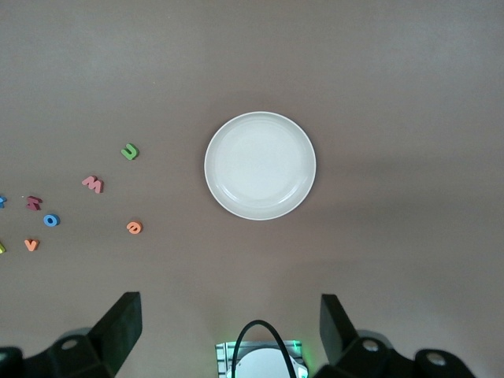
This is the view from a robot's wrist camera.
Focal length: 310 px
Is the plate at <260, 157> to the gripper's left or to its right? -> Right.
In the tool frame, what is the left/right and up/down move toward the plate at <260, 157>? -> Right: 2.6 cm, up: 7.2 cm.
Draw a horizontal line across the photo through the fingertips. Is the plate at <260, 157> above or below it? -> Above.
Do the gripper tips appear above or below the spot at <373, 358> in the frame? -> Above.
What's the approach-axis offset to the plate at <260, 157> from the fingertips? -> ~40.3 cm.
